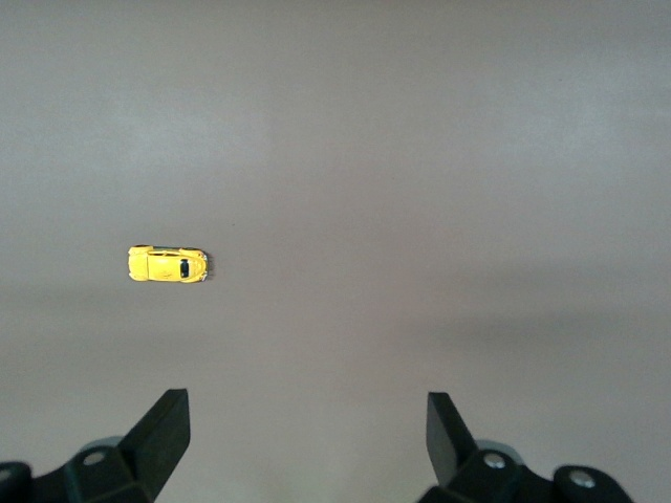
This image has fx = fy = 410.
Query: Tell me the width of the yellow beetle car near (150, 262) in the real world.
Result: Around 45 mm.
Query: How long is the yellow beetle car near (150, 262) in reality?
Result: Around 107 mm.
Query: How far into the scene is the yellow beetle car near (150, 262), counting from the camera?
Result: Around 536 mm.
